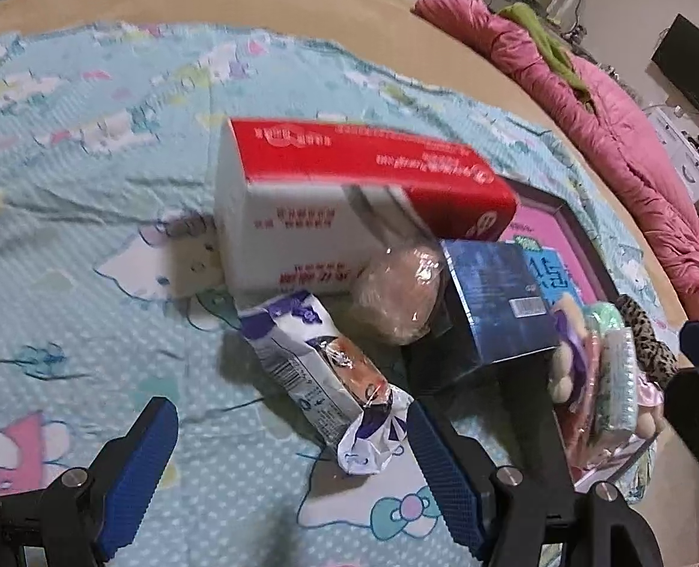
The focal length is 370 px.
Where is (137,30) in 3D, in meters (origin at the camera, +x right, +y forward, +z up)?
(-0.266, 0.349, 0.352)

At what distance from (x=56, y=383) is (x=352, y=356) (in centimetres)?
15.2

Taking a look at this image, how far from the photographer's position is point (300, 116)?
346 mm

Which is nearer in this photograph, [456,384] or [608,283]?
[456,384]

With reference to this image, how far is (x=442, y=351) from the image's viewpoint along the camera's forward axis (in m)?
0.20

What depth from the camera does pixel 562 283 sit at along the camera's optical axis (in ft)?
1.15

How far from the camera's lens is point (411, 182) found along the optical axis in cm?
18.8

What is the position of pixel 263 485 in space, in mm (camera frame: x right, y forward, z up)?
(-39, 155, -98)

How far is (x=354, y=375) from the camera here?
0.18 meters

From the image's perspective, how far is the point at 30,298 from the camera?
14.9cm

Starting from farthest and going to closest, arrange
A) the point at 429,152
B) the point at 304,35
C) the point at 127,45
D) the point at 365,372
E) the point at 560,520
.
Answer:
the point at 304,35, the point at 127,45, the point at 429,152, the point at 365,372, the point at 560,520

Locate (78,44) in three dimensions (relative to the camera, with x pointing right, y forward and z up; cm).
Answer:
(-32.7, 30.1, 32.1)

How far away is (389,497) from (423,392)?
0.07 meters

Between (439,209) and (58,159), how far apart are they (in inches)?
10.56

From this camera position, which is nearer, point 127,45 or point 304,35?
point 127,45

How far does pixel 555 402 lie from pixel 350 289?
0.512 feet

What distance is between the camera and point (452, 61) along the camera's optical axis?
2.342 ft

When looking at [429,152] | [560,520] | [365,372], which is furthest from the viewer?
[429,152]

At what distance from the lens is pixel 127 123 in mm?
251

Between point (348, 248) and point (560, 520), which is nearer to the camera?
point (560, 520)

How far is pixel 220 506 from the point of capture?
0.14 m

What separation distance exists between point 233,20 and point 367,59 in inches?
8.59

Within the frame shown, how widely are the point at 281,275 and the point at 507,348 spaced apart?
0.13 meters
